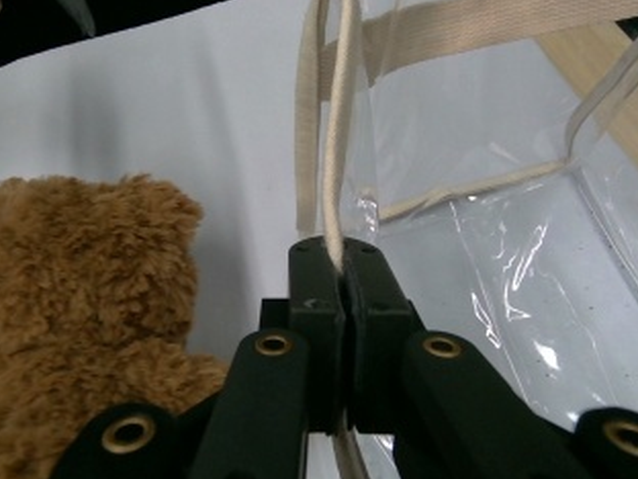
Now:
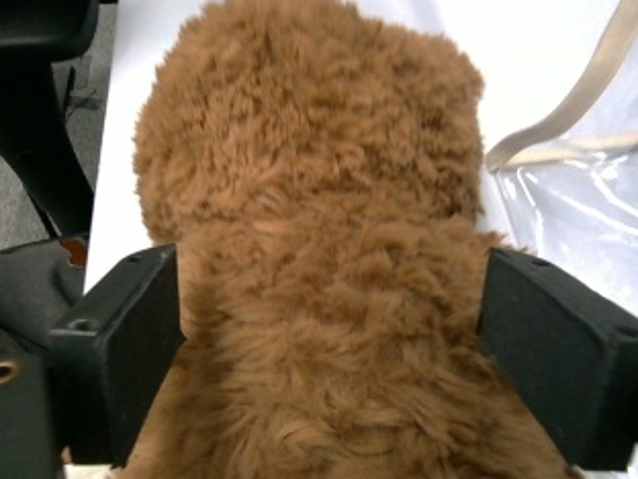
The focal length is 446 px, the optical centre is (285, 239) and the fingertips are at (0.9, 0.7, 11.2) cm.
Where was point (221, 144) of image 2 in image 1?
out of view
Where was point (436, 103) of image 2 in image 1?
[116, 265]
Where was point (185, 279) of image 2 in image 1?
out of view
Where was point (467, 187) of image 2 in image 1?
[162, 310]
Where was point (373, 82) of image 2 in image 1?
[52, 269]
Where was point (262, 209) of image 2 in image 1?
out of view
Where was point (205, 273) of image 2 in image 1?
out of view
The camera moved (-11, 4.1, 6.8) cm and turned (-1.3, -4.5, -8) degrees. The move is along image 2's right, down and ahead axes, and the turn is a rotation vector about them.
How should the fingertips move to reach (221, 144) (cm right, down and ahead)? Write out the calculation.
Same point in image 1: out of view, so can't triangulate
Estimated depth: about 13.2 cm
Right of the camera = (x - centre x) * depth / focal length = (221 - 285) * 13.2 / 446 = -1.9 cm
Down from the camera = (y - centre y) * depth / focal length = (144 - 239) * 13.2 / 446 = -2.8 cm
Offset = (right, down, depth) - fingertips = (-1.9, -2.8, 13.2) - (0.9, 0.7, 11.2) = (-2.8, -3.5, 2.0) cm
Is that point where the fingertips would close? no
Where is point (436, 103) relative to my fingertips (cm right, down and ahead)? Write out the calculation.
Same point in image 1: (116, 265)
Lens distortion: small
Without the rotation = (116, 265) rotated by (1.3, 4.5, 8) degrees = (154, 234)
Parallax in x = 154 - 436 = -282 px
Pixels from centre = 154 - 285 = -131 px
Depth = (focal length * move right - pixels from centre * move ahead) / parallax = (446 * (-11) - (-131) * 6.8) / (-282) = (-4906 - (-890.8)) / (-282) = -4015.2 / (-282) = 14.2 cm
Right of the camera = (x - centre x) * depth / focal length = (436 - 285) * 14.2 / 446 = 4.8 cm
Down from the camera = (y - centre y) * depth / focal length = (103 - 239) * 14.2 / 446 = -4.3 cm
Offset = (right, down, depth) - fingertips = (4.8, -4.3, 14.2) - (0.9, 0.7, 11.2) = (3.9, -5.0, 3.0) cm
Is that point where the fingertips would close? no
